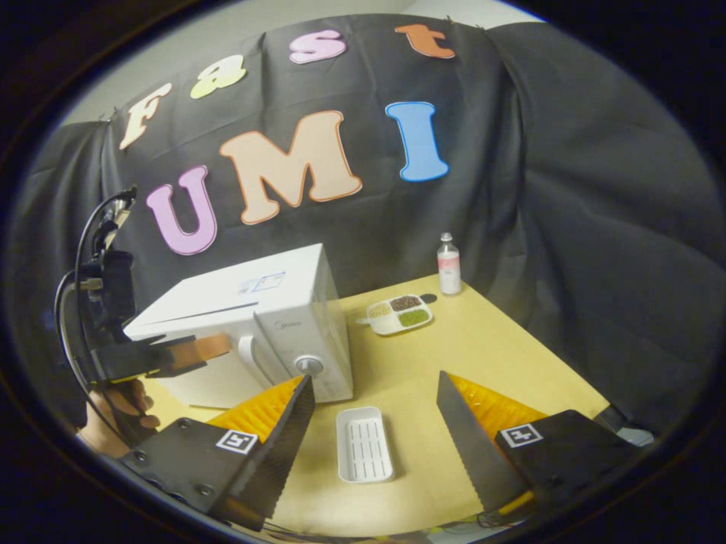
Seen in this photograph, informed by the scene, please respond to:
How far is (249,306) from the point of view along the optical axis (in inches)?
12.24

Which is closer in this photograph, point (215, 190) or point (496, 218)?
point (215, 190)

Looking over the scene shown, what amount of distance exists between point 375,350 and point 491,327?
268mm

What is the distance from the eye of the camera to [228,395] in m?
0.339

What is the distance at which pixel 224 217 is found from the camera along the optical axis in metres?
0.638

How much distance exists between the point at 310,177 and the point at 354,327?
481 mm

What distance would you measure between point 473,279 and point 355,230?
46.5 cm

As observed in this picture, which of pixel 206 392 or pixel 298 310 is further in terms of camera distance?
pixel 206 392

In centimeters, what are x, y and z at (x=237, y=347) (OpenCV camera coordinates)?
(-18.2, 12.2, 30.0)

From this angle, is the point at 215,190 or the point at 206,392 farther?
the point at 215,190

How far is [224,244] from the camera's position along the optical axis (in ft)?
2.208

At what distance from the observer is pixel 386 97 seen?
21.04 inches

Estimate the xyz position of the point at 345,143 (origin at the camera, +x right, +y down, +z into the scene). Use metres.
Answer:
(-0.053, -0.414, 0.593)

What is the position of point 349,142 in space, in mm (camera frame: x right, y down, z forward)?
(-40, -417, 593)

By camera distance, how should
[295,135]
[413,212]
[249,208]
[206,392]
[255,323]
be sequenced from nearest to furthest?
[255,323]
[206,392]
[295,135]
[249,208]
[413,212]

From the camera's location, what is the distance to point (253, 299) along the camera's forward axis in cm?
32.3

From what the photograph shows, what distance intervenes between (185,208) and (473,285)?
105.4cm

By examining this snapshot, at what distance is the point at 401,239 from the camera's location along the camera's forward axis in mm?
742

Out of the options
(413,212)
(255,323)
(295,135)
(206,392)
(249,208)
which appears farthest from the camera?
(413,212)

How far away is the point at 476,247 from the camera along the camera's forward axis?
2.520 ft

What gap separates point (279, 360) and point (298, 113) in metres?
0.704

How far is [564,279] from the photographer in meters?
0.599

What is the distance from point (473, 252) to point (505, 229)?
16.2cm
